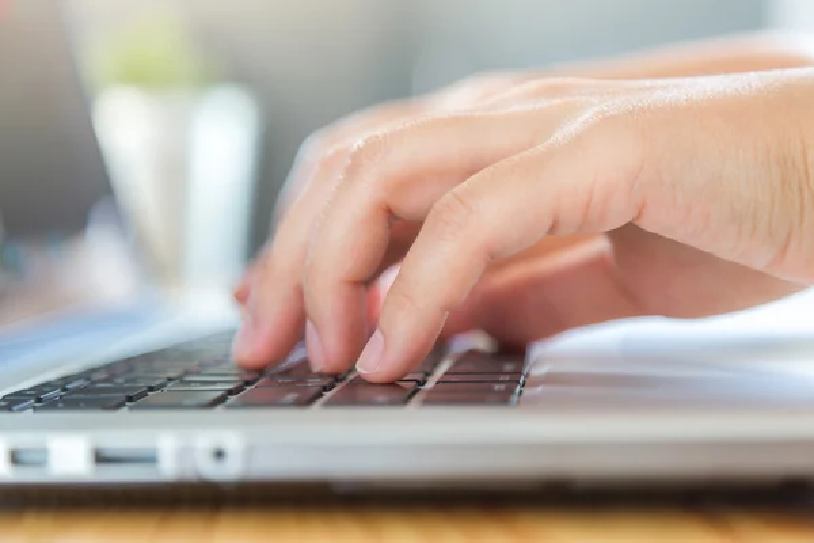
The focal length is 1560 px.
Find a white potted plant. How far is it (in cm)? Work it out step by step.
Position in the image: (178, 151)
Edges: (143, 21), (216, 287)
Size in pixels = √((216 - 143)² + (287 - 21)²) = 276 px
Real size ≈ 16.2 cm
Distance = focal length × real size / size in pixels = 1560 × 16.2 / 276 = 91.6 cm
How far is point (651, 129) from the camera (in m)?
0.295
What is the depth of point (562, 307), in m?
0.372
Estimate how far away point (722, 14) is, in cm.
117.8
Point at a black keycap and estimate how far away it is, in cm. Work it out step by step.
Position in the image: (182, 399)
Edges: (130, 407), (228, 395)
Size in pixels = √((228 - 130)² + (407 - 395)²) = 99 px
Real size ≈ 1.8 cm
Distance = focal length × real size / size in pixels = 1560 × 1.8 / 99 = 28.4 cm
